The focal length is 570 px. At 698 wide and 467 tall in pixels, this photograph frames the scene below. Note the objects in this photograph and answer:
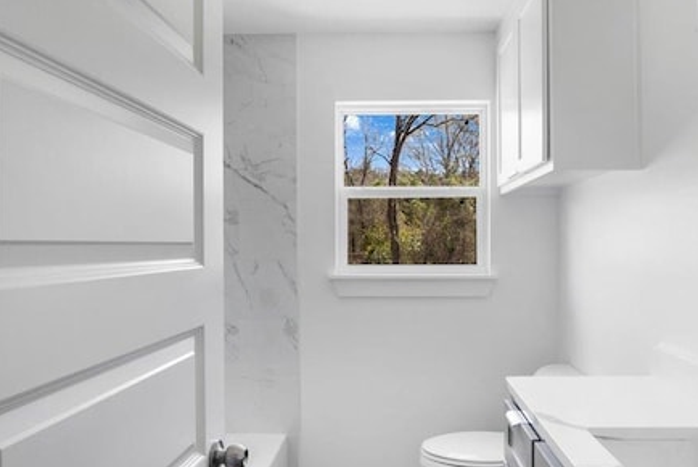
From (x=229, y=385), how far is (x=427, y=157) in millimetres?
1536

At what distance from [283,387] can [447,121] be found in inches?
62.6

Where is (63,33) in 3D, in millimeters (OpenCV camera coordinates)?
(-310, -218, 647)

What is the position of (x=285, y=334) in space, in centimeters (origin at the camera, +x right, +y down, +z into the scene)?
(-31, 50, 285)

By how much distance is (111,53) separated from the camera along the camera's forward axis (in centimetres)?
74

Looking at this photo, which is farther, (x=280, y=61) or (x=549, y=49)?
(x=280, y=61)

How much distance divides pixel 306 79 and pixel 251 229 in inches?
31.2

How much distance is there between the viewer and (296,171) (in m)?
2.87

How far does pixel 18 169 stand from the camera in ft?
1.91

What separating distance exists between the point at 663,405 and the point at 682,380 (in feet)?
0.57

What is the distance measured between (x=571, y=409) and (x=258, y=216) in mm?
1866

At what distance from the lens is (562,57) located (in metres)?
1.85

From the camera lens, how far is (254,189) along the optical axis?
289 centimetres

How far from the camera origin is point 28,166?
0.60m

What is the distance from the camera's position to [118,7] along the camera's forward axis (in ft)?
2.52

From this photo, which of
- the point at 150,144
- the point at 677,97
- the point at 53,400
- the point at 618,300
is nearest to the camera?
the point at 53,400

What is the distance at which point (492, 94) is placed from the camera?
281cm

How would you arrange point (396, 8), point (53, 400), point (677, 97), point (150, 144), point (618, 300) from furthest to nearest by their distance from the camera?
1. point (396, 8)
2. point (618, 300)
3. point (677, 97)
4. point (150, 144)
5. point (53, 400)

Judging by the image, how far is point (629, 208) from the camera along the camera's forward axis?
1.93m

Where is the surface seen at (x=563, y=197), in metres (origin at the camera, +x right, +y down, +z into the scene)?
(1.04, -0.17, 2.69)

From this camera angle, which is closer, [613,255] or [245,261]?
[613,255]

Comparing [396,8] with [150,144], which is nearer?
[150,144]

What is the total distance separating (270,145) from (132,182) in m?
2.13
